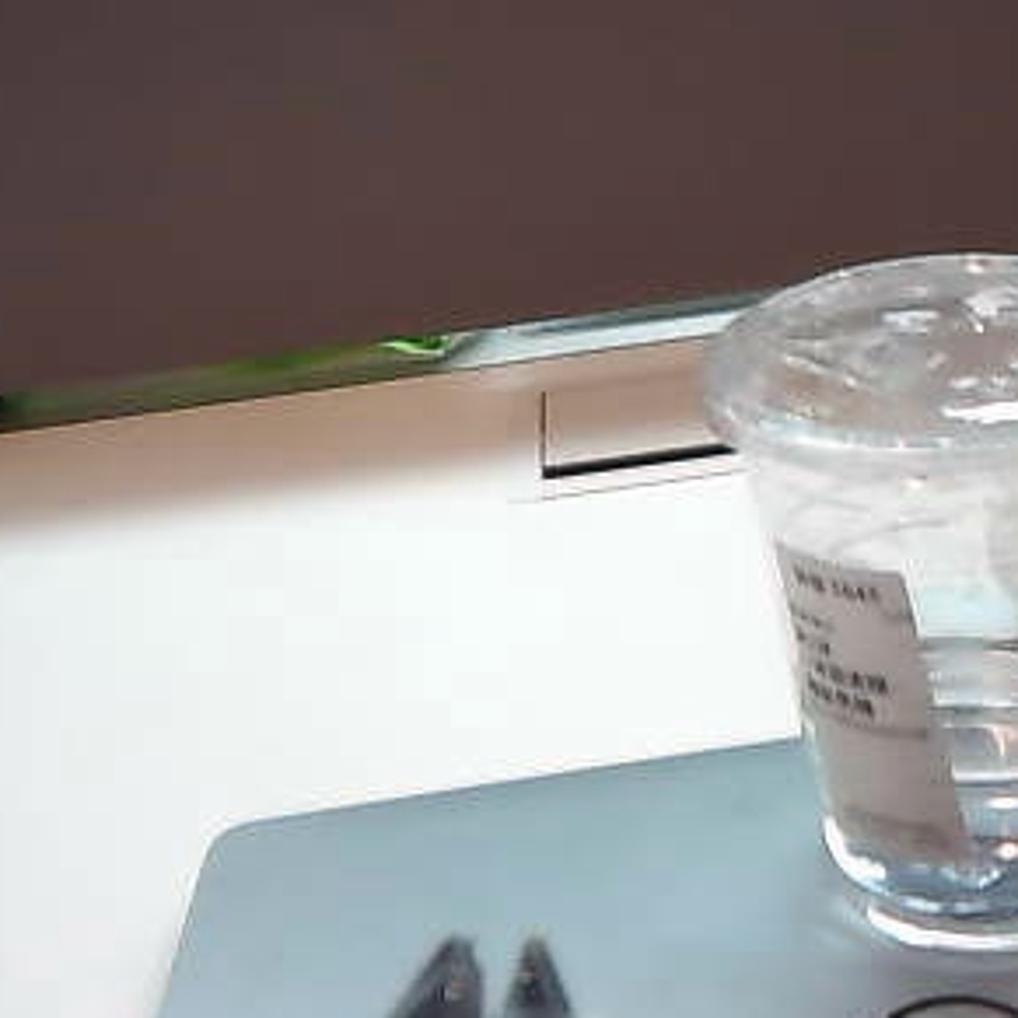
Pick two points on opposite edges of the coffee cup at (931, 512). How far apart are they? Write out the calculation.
Real size ≈ 14.9 cm
Edge pixels: (859, 906), (979, 259)
Size in pixels = √((979 − 859)² + (906 − 259)²) = 658 px
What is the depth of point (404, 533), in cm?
60.8
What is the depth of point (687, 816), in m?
0.392
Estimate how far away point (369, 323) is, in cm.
76.5
